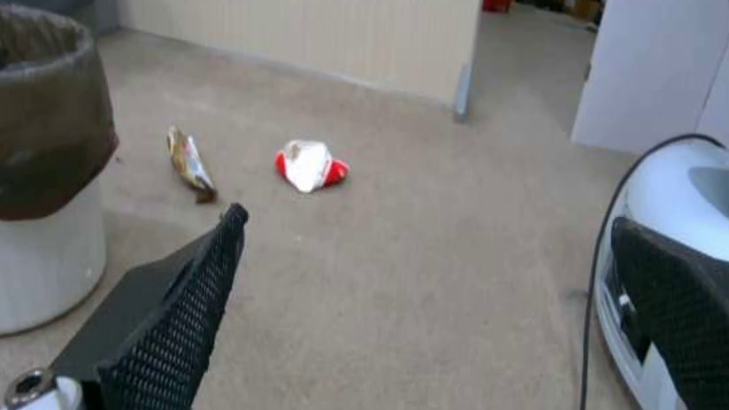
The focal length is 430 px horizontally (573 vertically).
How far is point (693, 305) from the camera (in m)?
0.09
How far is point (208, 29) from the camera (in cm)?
152.3
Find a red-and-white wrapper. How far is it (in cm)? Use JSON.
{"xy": [310, 165], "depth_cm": 94.6}
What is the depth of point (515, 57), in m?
2.27
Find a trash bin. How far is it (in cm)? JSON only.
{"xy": [25, 184], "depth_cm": 48.5}
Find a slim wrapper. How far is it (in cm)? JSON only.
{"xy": [188, 162], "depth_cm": 90.5}
